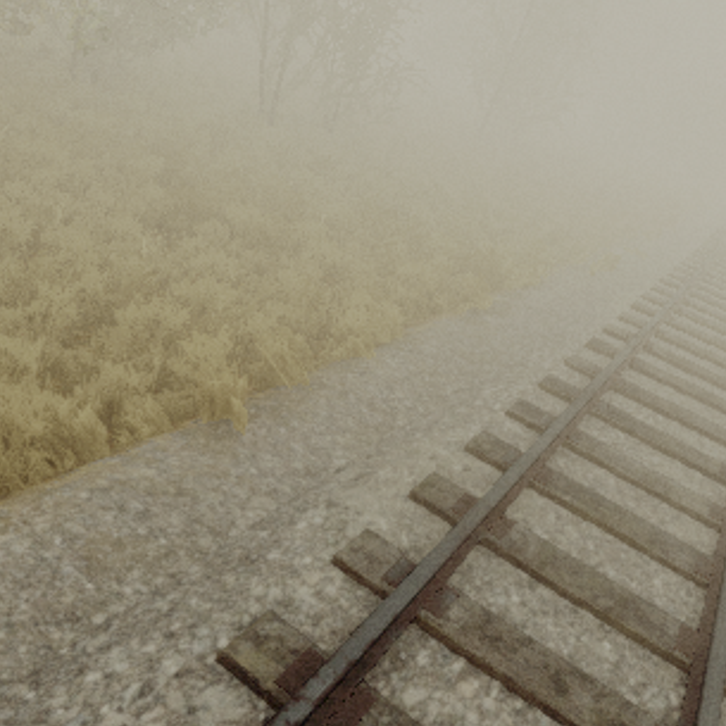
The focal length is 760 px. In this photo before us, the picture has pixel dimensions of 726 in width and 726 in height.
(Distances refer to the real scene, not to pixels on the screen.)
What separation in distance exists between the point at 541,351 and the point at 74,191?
6.20m

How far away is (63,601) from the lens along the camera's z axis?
3730mm

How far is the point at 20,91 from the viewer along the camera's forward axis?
12.3m

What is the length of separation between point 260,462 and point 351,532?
93cm

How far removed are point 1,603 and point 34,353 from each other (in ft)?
8.09

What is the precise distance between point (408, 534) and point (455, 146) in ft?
74.2

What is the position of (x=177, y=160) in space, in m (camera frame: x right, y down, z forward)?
(-2.88, -3.16, 11.70)

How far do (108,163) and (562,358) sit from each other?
7.21 meters

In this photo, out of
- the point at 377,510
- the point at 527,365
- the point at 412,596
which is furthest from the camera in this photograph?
the point at 527,365

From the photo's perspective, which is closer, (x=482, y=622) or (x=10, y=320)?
(x=482, y=622)

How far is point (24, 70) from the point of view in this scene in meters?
14.5

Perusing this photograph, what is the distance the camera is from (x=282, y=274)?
8.81m

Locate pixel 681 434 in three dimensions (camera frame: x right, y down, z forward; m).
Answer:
(3.27, 0.72, 7.83)

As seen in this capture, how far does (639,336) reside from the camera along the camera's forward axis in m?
9.68

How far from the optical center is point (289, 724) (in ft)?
10.1

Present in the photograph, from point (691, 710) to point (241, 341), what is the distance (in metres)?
5.05

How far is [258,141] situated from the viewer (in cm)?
1520

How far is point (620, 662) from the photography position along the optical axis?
4.41 meters

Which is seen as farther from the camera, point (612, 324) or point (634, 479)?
point (612, 324)

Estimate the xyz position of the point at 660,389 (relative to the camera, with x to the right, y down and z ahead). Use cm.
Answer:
(347, 29, 889)

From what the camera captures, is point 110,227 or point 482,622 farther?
point 110,227

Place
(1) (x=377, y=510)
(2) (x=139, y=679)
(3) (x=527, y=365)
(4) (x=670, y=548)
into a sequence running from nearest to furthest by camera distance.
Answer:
(2) (x=139, y=679) < (1) (x=377, y=510) < (4) (x=670, y=548) < (3) (x=527, y=365)

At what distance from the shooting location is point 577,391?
25.5 feet
